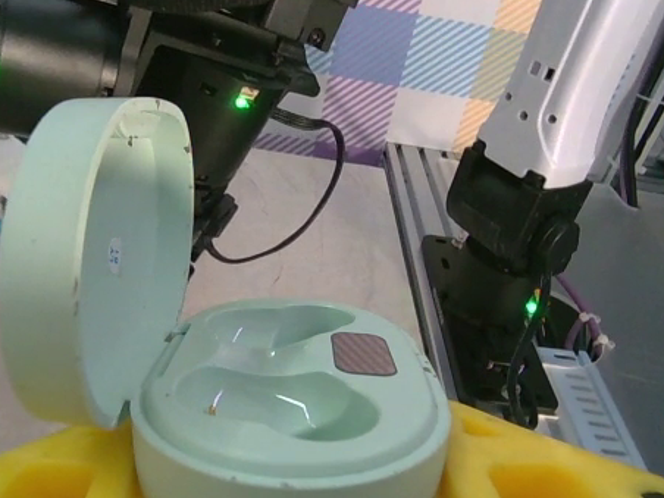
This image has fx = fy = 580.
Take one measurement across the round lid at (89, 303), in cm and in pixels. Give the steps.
Physical size ≈ 3.6 cm
Edges: (77, 423), (110, 99)
Size in the image = sqrt((110 - 77)^2 + (423 - 99)^2) = 326 px
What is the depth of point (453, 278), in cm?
47.3
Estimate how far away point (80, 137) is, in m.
0.06
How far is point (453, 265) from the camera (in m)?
0.52
